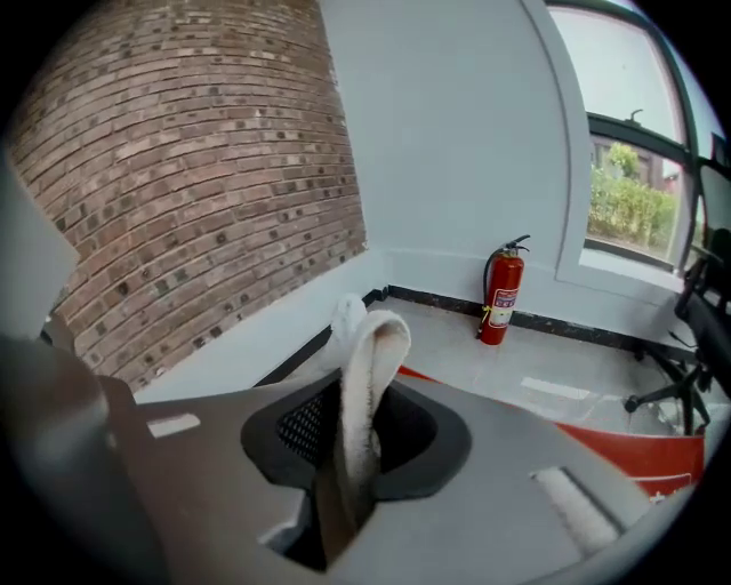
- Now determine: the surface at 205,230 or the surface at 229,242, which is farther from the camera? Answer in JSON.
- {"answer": "surface at 229,242"}
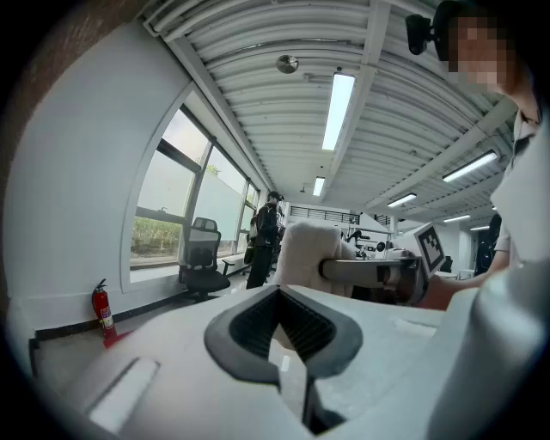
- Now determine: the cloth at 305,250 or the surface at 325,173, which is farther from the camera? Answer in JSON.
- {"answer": "surface at 325,173"}
